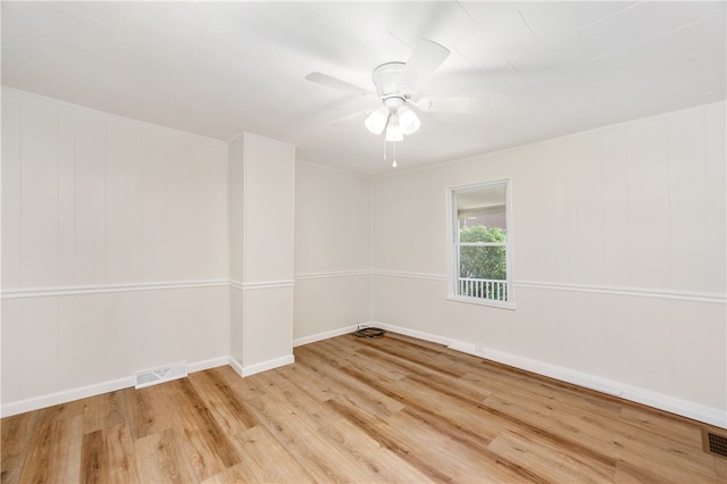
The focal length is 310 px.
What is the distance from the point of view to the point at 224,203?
140 inches

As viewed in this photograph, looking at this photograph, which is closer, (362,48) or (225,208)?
(362,48)

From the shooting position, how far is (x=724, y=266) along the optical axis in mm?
2469

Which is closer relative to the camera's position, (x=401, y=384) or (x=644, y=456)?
(x=644, y=456)

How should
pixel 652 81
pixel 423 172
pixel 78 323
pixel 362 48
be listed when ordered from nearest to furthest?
pixel 362 48 → pixel 652 81 → pixel 78 323 → pixel 423 172

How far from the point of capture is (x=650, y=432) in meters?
2.32

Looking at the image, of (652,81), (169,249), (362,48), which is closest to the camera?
(362,48)

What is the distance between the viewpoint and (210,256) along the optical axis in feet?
11.4

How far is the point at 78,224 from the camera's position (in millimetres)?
2719

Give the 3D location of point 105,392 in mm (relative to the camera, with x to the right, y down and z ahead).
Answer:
(-2339, 1363, 2807)

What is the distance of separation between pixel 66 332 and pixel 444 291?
4.04m

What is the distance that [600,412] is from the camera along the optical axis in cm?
258

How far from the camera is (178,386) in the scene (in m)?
2.98

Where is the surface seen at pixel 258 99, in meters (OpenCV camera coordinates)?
(-0.83, -1.13, 2.46)

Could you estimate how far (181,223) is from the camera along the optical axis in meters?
3.27

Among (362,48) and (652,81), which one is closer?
(362,48)

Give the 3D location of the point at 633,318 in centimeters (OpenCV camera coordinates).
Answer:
(249, 71, 286)

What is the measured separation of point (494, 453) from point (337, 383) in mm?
1533

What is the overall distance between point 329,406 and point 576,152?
135 inches

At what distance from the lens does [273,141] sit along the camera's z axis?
3.44 metres

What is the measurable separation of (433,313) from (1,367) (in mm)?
4303

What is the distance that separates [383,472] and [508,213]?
9.87ft

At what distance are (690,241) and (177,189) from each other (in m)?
4.76
